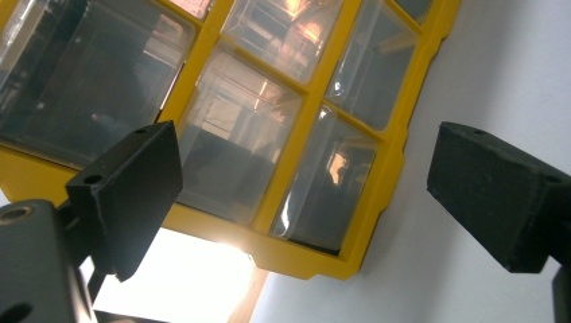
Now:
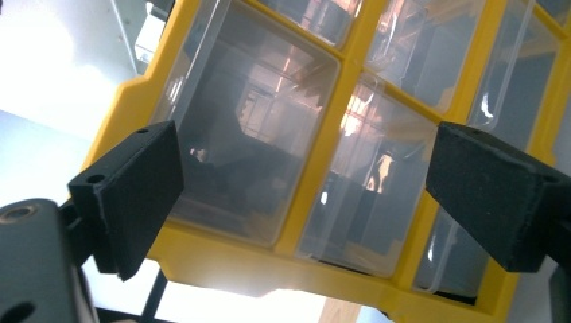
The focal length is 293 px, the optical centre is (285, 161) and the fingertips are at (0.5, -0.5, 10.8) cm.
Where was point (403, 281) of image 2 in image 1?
[259, 227]
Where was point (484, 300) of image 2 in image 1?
[344, 251]
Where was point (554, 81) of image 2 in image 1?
[412, 69]
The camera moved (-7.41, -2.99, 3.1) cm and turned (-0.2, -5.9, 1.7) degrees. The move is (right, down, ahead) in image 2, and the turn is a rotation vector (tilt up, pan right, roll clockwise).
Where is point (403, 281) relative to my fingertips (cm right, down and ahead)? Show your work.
In image 1: (259, 227)
Lens distortion: small
With the camera's turn undone = (259, 227) rotated by (0.2, 5.9, -1.7) degrees = (291, 226)
Parallax in x = 291 − 403 = -112 px
Pixels from centre = 291 − 285 = 6 px
Depth = (focal length × move right − pixels from centre × move ahead) / parallax = (293 × (-7.41) − 6 × 3.1) / (-112) = (-2171.13 − 18.6) / (-112) = -2189.73 / (-112) = 19.6 cm
Right of the camera = (x − centre x) × depth / focal length = (403 − 285) × 19.6 / 293 = 7.9 cm
Down from the camera = (y − centre y) × depth / focal length = (281 − 161) × 19.6 / 293 = 8.0 cm
Offset = (right, down, depth) − fingertips = (7.9, 8.0, 19.6) − (0.5, -0.5, 10.8) = (7.4, 8.5, 8.8) cm
Between the fingers? no
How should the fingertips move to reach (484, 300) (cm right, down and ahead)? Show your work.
In image 1: (344, 251)
Lens distortion: small
With the camera's turn undone = (344, 251) rotated by (0.2, 5.9, -1.7) degrees = (379, 250)
Parallax in x = 379 − 484 = -105 px
Pixels from centre = 379 − 285 = 94 px
Depth = (focal length × move right − pixels from centre × move ahead) / parallax = (293 × (-7.41) − 94 × 3.1) / (-105) = (-2171.13 − 291.4) / (-105) = -2462.53 / (-105) = 23.5 cm
Right of the camera ≈ 16.2 cm
Down from the camera ≈ 11.3 cm
Offset = (right, down, depth) − fingertips = (16.2, 11.3, 23.5) − (0.5, -0.5, 10.8) = (15.7, 11.8, 12.7) cm
Between the fingers? no
